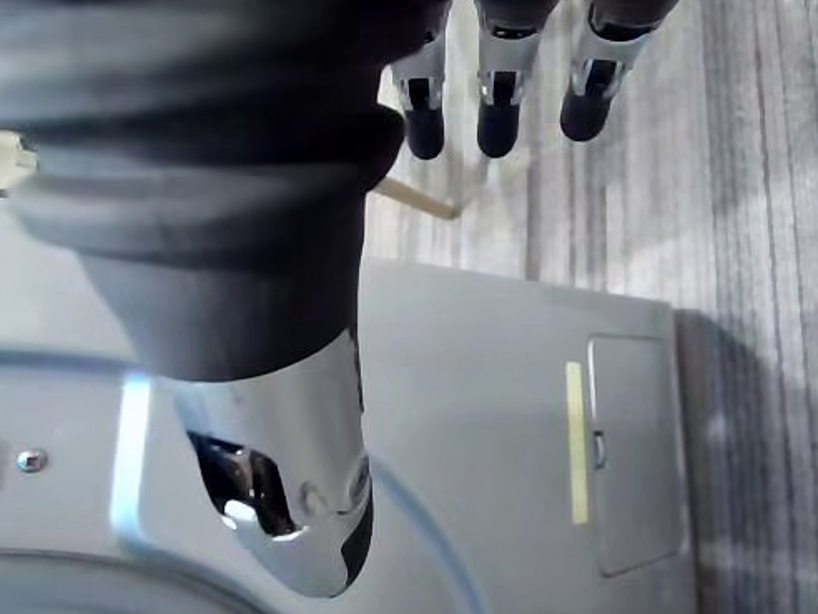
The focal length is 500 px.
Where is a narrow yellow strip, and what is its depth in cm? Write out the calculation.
Position in the image: (574, 441)
Endpoints: (574, 361), (581, 524)
Span in the image = sqrt((581 - 574)^2 + (524 - 361)^2) = 163 px
True span: about 9.6 cm
Distance = focal length * true span / span in the image = 500 * 9.6 / 163 = 29.4 cm
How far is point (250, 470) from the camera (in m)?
0.07
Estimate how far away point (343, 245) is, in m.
0.06
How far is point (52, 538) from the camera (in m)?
0.16
